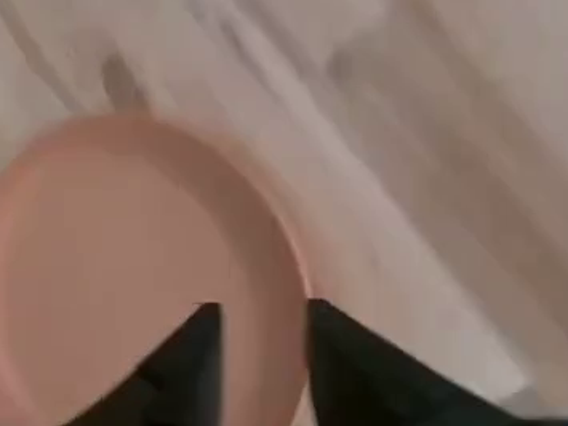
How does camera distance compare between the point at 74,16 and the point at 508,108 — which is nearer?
the point at 508,108

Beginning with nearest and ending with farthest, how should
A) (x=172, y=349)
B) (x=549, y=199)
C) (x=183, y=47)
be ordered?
(x=172, y=349), (x=549, y=199), (x=183, y=47)

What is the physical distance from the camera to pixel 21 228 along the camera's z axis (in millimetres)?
255

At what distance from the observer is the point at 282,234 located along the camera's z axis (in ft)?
0.707

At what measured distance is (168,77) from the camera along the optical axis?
23.4cm

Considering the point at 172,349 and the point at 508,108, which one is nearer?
the point at 172,349

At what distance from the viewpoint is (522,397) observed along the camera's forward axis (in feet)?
0.656

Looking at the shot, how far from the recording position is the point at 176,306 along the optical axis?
0.764ft

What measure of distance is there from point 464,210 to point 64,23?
0.667ft

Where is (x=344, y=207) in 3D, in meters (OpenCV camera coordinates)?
(0.024, -0.002, 0.215)

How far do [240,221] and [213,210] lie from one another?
1.4 cm

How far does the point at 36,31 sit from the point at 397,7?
0.574ft

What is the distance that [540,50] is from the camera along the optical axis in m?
0.197

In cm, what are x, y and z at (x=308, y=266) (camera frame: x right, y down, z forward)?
(0.9, 2.2, 21.9)

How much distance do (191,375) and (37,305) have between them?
8.53 inches

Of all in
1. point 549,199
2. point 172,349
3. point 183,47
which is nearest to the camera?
point 172,349

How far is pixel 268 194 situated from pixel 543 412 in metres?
0.131

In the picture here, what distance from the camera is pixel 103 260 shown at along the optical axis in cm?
24.3

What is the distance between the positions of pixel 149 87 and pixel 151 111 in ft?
0.037

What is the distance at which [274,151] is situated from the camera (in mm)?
222

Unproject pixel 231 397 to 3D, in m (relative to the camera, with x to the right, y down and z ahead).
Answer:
(-0.024, 0.082, 0.225)

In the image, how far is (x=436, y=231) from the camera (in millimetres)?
207

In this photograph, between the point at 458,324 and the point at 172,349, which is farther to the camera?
the point at 458,324
